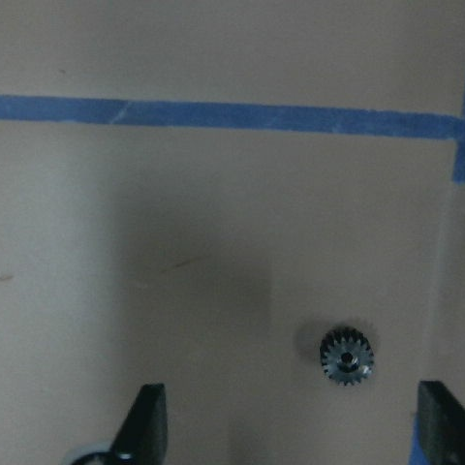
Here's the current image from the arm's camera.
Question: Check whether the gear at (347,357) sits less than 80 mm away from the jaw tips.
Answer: yes

